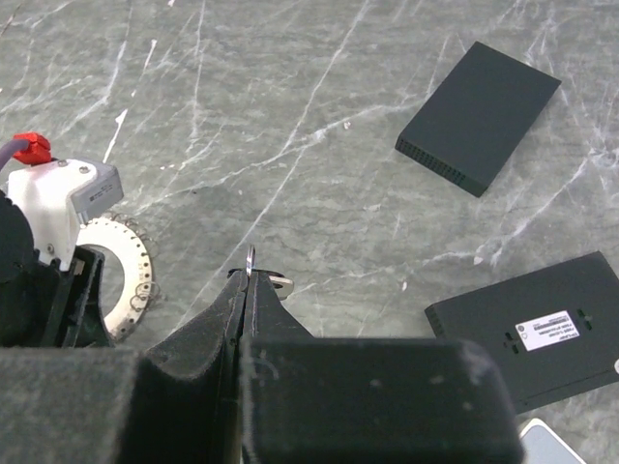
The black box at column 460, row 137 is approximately 100 millimeters in width.
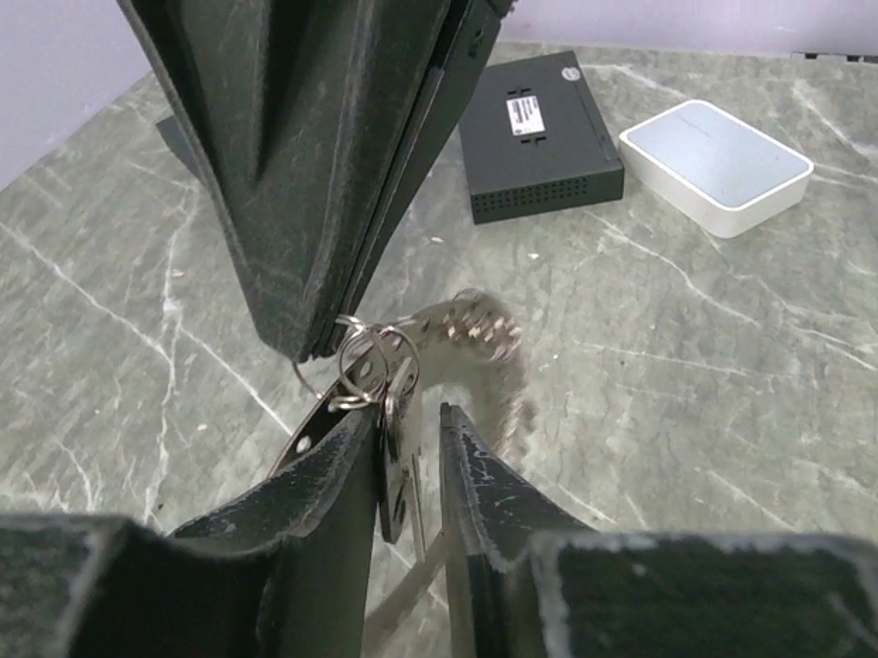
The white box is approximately 109 millimeters in width.
